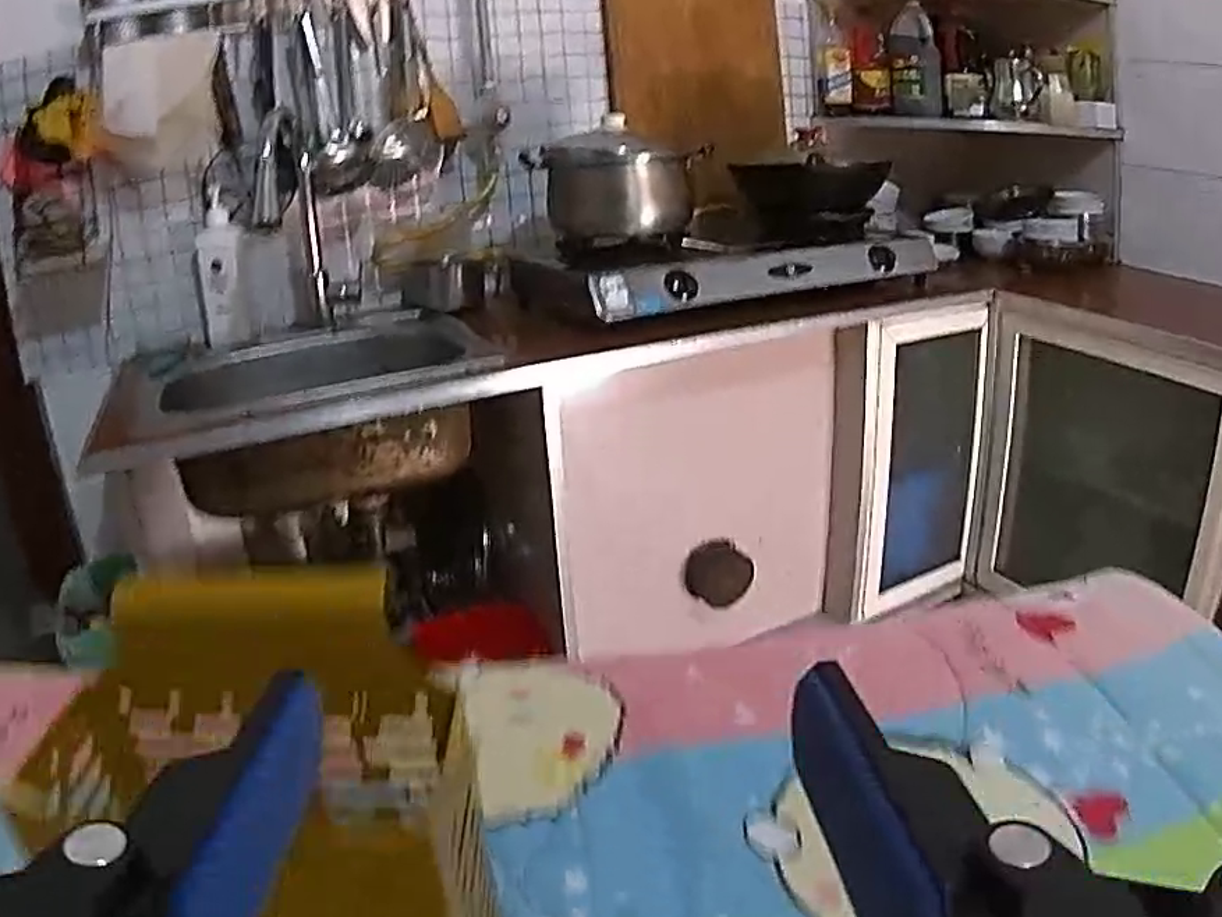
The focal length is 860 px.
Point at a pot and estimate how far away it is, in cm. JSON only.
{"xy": [606, 188], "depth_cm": 130.1}
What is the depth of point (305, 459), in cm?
111.6
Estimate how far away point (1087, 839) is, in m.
0.29
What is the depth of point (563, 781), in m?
0.39
